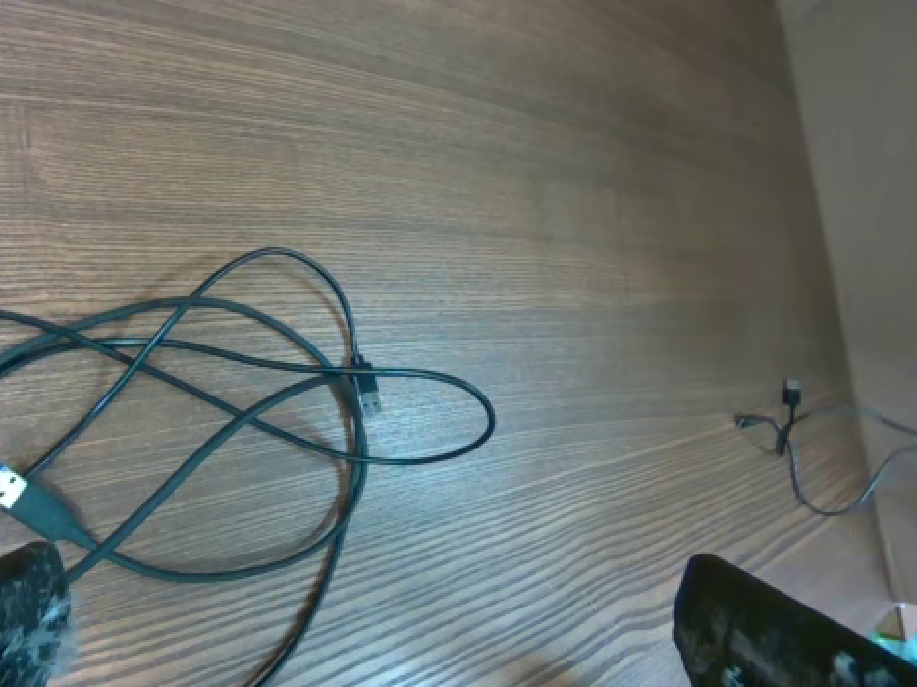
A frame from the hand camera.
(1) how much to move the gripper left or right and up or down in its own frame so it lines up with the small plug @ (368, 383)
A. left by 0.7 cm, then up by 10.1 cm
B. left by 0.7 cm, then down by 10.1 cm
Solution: B.
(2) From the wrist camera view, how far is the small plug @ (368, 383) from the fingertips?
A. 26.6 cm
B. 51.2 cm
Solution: A.
